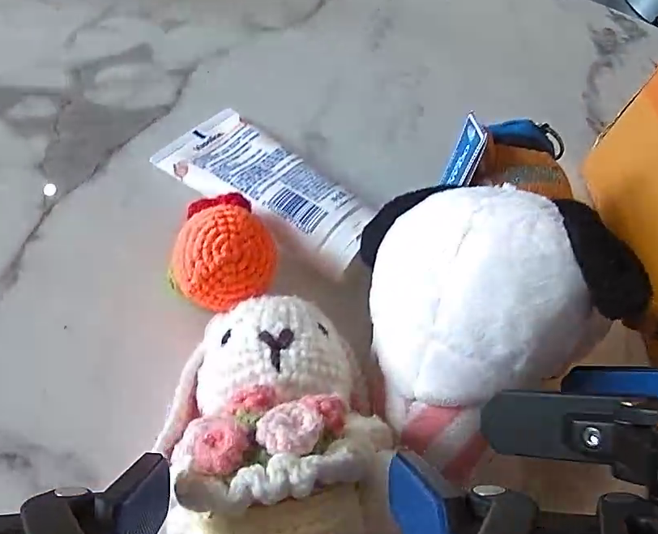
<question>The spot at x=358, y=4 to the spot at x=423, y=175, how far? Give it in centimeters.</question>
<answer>16.3 centimeters</answer>
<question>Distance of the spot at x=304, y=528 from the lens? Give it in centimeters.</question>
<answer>12.5 centimeters</answer>
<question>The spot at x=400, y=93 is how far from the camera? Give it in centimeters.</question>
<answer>36.4 centimeters</answer>
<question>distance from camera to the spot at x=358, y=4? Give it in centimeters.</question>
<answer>41.0 centimeters</answer>
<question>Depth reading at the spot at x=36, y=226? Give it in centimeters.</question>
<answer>25.3 centimeters</answer>
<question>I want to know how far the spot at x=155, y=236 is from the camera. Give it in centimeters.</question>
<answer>26.6 centimeters</answer>
